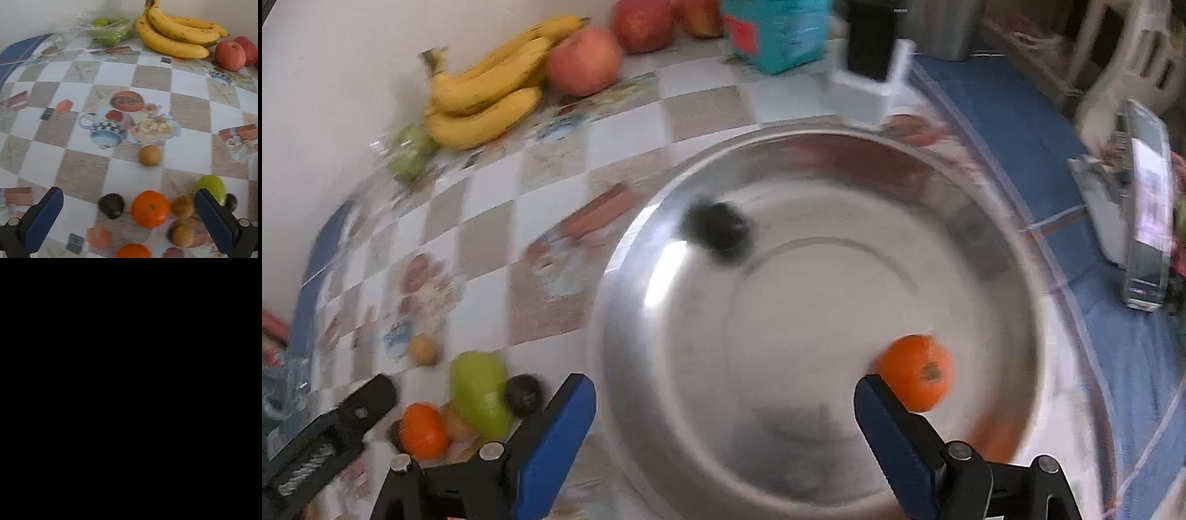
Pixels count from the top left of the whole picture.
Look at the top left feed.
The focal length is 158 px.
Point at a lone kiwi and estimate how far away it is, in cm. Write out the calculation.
Location: (149, 155)
Opposite edges: (138, 156), (161, 156)
Apparent span = 161 - 138 = 23 px
True span ≈ 2.7 cm
Distance from the camera = focal length × true span / apparent span = 158 × 2.7 / 23 = 18.5 cm
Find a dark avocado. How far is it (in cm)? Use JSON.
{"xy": [111, 205], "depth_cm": 15.6}
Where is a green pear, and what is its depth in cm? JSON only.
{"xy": [212, 187], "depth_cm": 14.6}
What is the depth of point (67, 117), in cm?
23.5
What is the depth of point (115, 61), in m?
0.283
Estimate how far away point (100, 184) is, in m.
0.188
